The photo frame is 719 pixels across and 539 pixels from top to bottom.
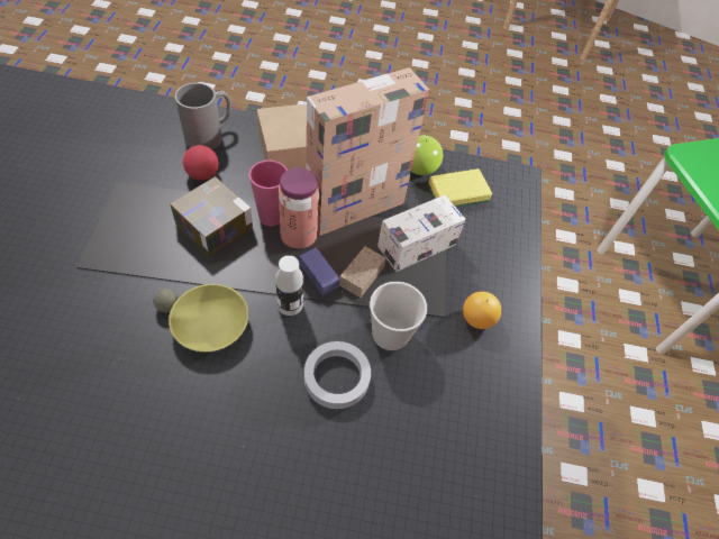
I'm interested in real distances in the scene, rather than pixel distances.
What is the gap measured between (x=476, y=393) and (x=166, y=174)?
72.0 centimetres

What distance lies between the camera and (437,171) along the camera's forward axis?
46.76 inches

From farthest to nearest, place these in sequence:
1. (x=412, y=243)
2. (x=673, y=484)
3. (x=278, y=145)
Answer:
1. (x=673, y=484)
2. (x=278, y=145)
3. (x=412, y=243)

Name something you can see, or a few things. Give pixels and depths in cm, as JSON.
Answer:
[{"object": "cup", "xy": [396, 313], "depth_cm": 96.3}, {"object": "box", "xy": [284, 134], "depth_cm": 111.5}, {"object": "ball", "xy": [164, 300], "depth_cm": 91.7}]

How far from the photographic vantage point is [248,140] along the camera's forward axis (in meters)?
1.190

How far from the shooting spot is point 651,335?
68.59 inches

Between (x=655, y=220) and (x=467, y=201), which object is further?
(x=655, y=220)

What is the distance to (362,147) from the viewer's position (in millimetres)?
924

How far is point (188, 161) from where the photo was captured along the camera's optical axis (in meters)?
1.069

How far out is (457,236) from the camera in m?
1.051

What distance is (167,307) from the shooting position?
921 millimetres

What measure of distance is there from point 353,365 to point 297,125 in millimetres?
507

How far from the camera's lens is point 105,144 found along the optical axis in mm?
1150

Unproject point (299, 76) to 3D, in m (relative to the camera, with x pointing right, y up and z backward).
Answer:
(-0.244, 0.783, -2.299)

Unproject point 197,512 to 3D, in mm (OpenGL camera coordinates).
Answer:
(-223, -334, -777)

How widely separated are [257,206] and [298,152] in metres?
0.156

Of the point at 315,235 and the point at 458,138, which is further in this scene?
the point at 458,138

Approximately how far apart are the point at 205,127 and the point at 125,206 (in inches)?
8.52
